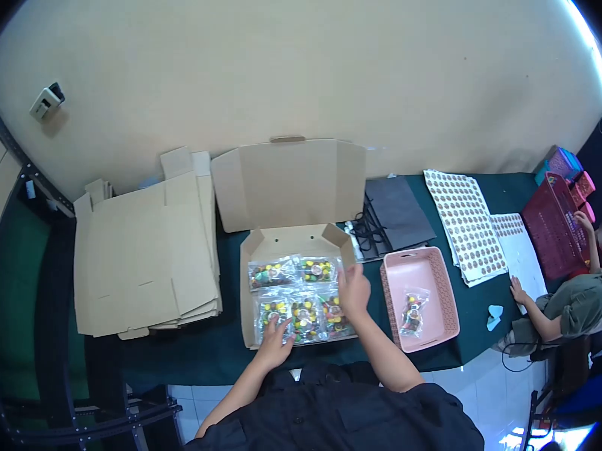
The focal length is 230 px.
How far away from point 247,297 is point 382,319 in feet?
1.458

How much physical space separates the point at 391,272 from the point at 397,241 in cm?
11.8

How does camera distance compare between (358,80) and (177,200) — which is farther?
(358,80)

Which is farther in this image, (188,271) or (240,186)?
(240,186)

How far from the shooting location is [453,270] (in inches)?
27.33

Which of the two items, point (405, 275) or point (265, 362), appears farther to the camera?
point (405, 275)

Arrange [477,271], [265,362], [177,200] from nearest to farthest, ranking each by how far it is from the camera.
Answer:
[265,362], [177,200], [477,271]

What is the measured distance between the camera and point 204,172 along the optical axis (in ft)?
2.003

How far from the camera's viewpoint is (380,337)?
43.3 centimetres

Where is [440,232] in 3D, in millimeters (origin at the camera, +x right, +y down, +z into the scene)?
(541, 25, 779)

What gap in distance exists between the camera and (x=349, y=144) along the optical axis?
2.262ft

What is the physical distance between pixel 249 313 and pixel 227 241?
0.257 meters

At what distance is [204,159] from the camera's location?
61.8 centimetres

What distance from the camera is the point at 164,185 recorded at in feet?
1.906

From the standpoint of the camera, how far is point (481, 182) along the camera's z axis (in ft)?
5.230

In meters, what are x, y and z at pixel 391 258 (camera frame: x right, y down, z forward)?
(0.298, 0.107, 0.716)

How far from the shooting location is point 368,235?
0.776m

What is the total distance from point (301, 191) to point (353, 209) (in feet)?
0.624

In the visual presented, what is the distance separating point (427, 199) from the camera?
33.94 inches

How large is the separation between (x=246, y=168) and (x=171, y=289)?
422 mm

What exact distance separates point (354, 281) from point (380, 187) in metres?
0.486

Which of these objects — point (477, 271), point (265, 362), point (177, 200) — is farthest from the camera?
point (477, 271)

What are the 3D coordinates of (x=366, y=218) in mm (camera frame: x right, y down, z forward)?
(235, -27, 802)
